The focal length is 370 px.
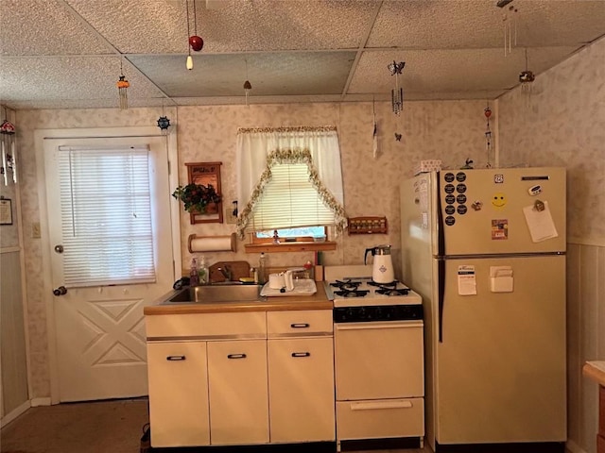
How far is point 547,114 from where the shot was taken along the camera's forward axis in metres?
2.29

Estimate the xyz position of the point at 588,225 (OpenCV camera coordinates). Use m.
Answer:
(1.58, -0.01, 2.01)

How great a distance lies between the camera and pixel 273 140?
2816 mm

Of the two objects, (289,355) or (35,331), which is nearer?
(289,355)

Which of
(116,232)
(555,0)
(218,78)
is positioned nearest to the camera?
(555,0)

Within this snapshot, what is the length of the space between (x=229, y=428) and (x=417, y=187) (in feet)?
6.15

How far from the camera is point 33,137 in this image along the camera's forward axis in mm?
2789

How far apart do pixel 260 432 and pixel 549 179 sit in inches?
86.5

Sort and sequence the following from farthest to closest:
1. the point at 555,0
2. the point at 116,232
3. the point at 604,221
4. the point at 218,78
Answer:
the point at 116,232, the point at 218,78, the point at 604,221, the point at 555,0

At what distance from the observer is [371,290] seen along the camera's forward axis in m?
2.38

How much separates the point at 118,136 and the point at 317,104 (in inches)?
61.1

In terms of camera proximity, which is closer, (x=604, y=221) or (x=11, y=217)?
(x=604, y=221)

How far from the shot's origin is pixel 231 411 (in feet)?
7.11

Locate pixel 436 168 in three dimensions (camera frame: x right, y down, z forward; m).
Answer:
(0.82, -0.36, 2.23)

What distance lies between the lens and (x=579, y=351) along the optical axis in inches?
82.9

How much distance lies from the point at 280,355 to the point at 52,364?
1944 mm

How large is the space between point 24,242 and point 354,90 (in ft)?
8.97

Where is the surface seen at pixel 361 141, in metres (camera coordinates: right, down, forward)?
(0.46, -0.67, 2.86)

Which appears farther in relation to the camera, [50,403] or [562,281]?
[50,403]

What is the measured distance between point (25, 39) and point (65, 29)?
0.79ft

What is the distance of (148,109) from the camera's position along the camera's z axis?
2828mm

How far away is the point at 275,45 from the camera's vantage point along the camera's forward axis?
1.88m

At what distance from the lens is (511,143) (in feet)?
8.80
